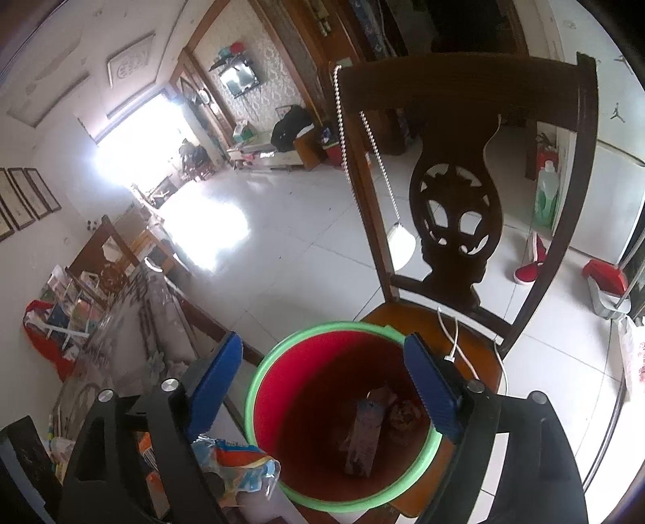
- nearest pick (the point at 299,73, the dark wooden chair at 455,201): dark wooden chair at 455,201
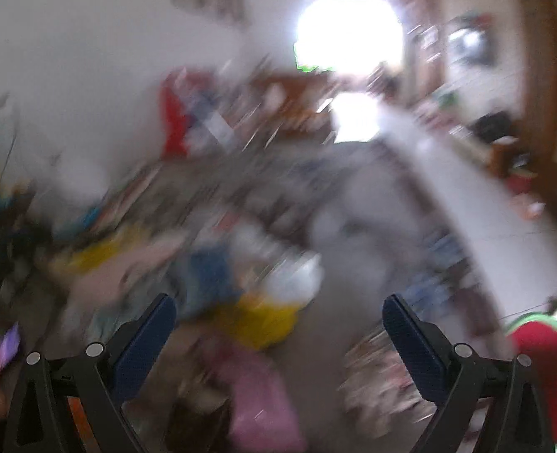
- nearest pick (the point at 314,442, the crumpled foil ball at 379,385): point at 314,442
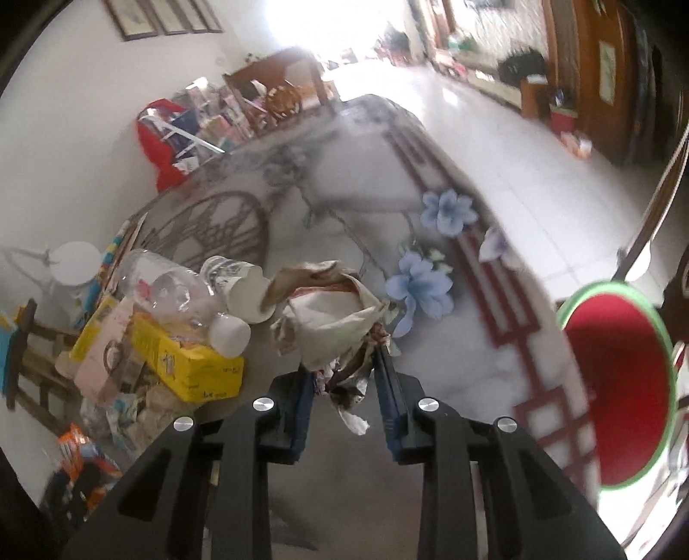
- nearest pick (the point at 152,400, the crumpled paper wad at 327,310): crumpled paper wad at 327,310
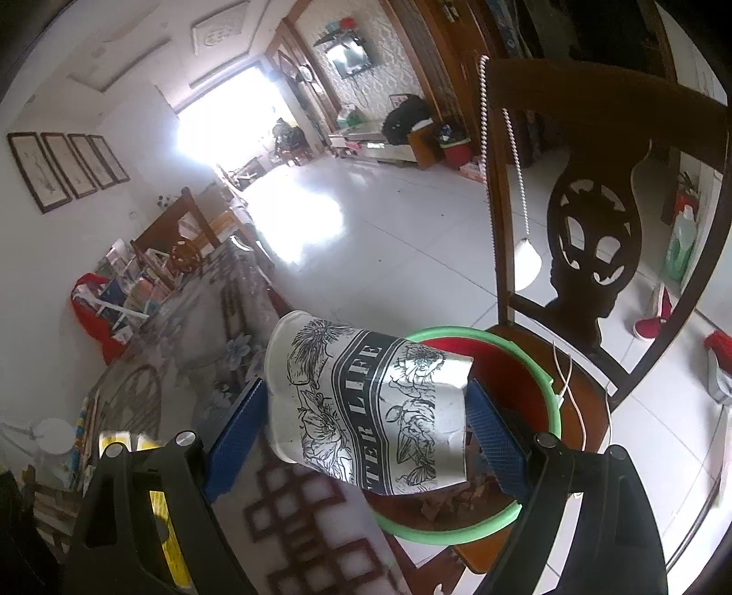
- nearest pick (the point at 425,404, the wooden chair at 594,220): point at 425,404
